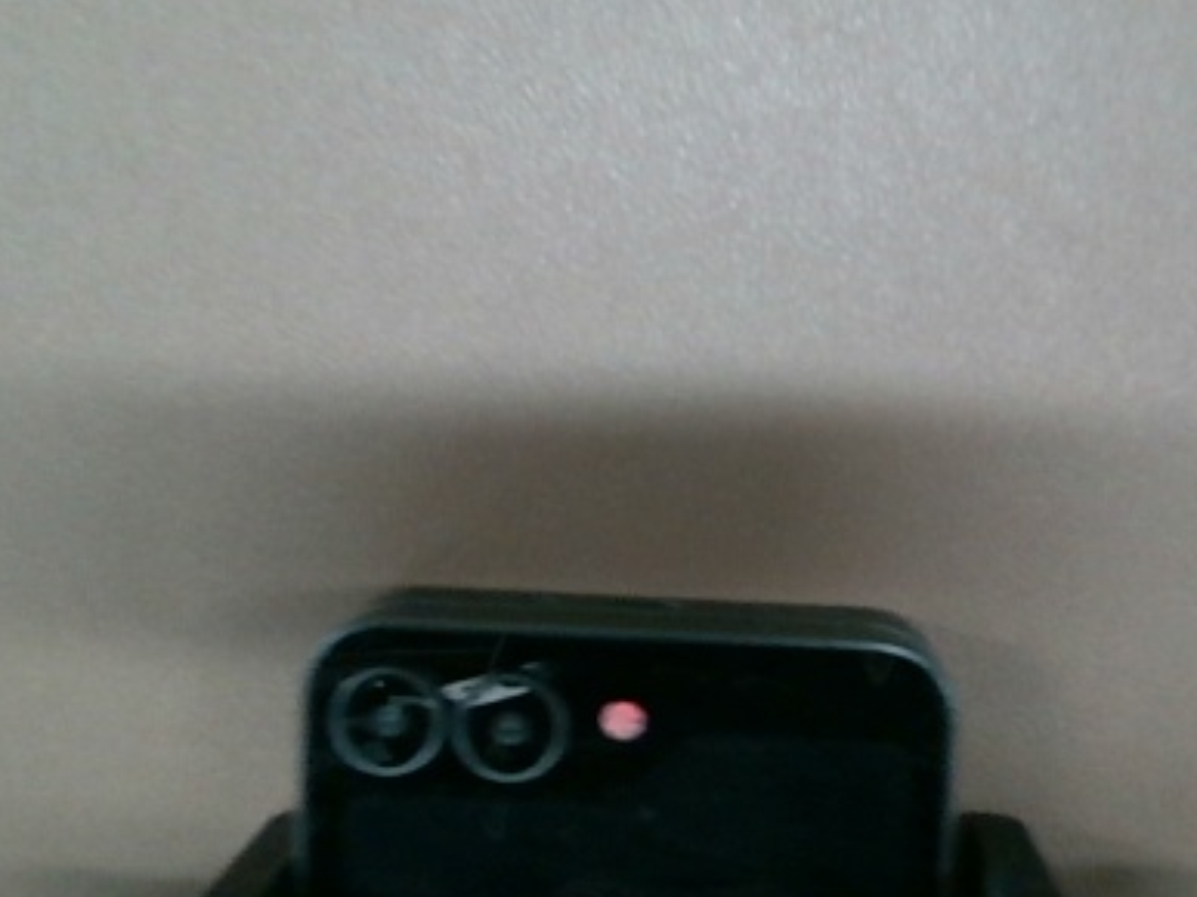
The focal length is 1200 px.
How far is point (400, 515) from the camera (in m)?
0.143
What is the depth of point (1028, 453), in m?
0.142
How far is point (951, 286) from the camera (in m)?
0.140
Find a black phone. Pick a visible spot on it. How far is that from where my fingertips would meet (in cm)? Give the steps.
Where the fingertips would meet: at (649, 850), depth: about 16.4 cm
Black phone: at (623, 864), depth: about 13.2 cm
Ahead = object depth - fingertip depth = 13.2 - 16.4 = -3.2 cm
Right of the fingertips: about -0.1 cm
Down from the fingertips: about -1.1 cm
Distance = sqrt(ahead^2 + right^2 + down^2) = sqrt((-3.2)^2 + (-0.1)^2 + (-1.1)^2) = 3.4 cm
